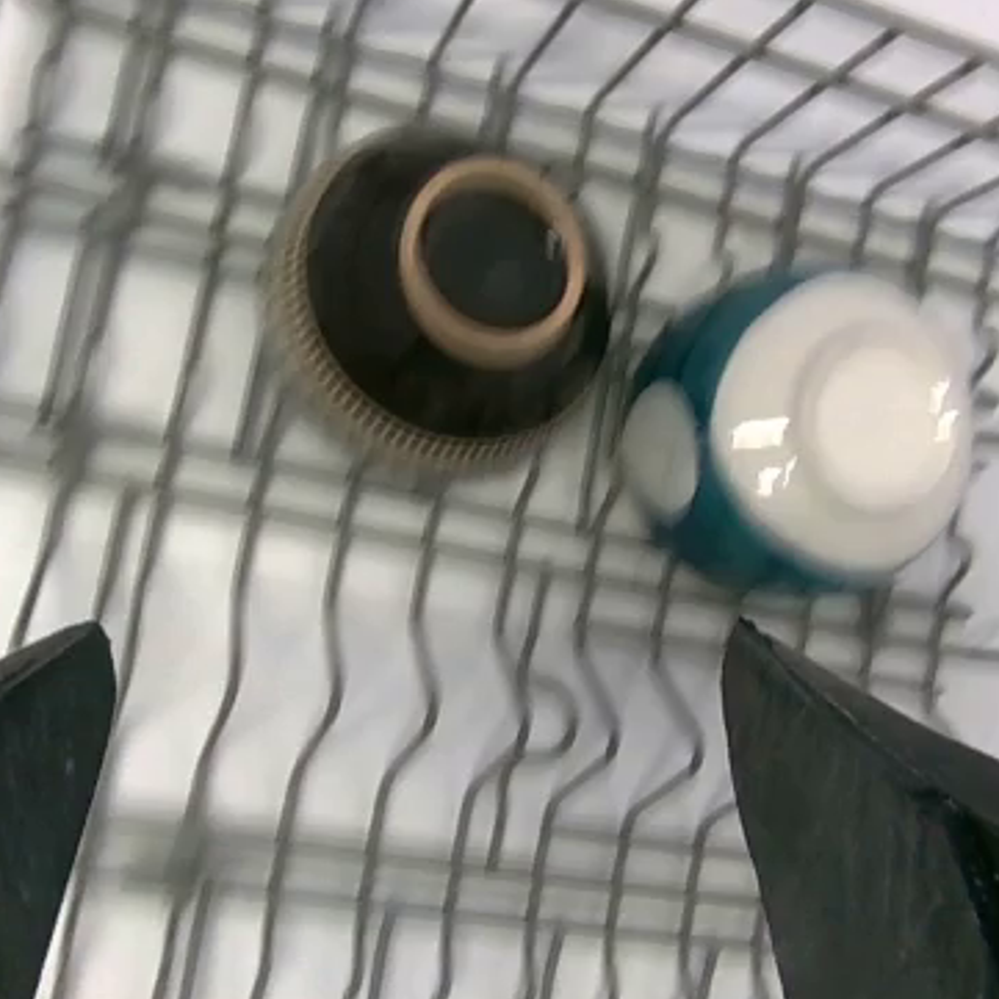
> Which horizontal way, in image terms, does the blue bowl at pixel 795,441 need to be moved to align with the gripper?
Left.
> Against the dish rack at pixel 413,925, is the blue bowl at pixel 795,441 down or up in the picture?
Up.
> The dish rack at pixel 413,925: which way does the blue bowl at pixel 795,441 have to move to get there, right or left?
Left.
